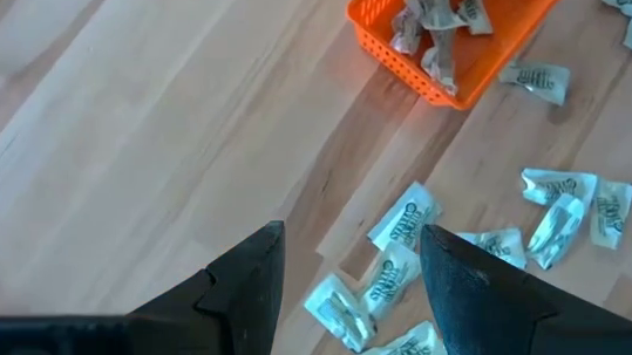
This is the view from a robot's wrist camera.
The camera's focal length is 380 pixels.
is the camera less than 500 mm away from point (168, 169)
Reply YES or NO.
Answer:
YES
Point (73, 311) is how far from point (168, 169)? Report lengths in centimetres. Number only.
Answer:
13.6
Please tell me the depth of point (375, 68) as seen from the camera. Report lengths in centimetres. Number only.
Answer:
32.6
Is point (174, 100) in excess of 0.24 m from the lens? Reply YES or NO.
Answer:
YES
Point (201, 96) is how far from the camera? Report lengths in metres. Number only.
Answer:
0.321
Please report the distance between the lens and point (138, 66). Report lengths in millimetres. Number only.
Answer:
322
